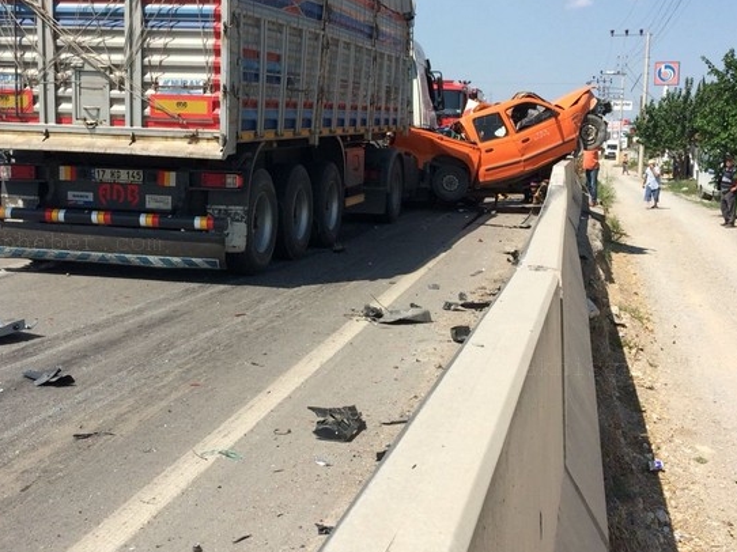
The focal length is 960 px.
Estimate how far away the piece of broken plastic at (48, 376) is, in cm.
628.9
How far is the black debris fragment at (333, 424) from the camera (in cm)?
570.7
